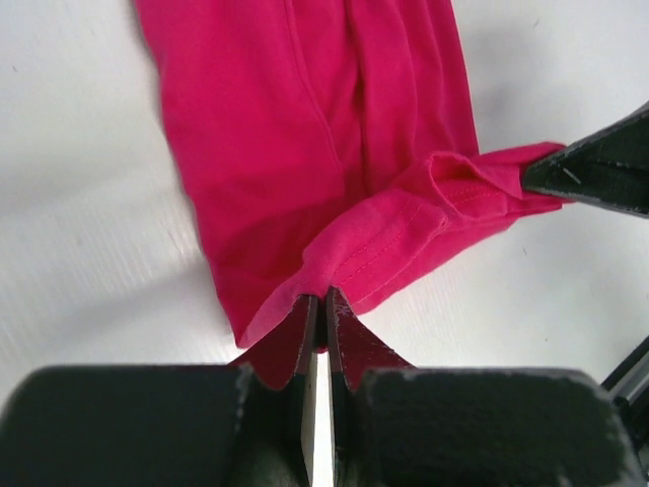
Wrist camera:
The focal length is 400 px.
If I'm looking through this camera, how far away is the surface at (415, 35) in millimetres? Answer: 273 mm
Measured from the camera, is the surface at (295, 233) farther than the surface at (77, 361)? Answer: yep
Depth ordering question: the surface at (18, 309) in front of the surface at (375, 88) relative to the camera? Answer: yep
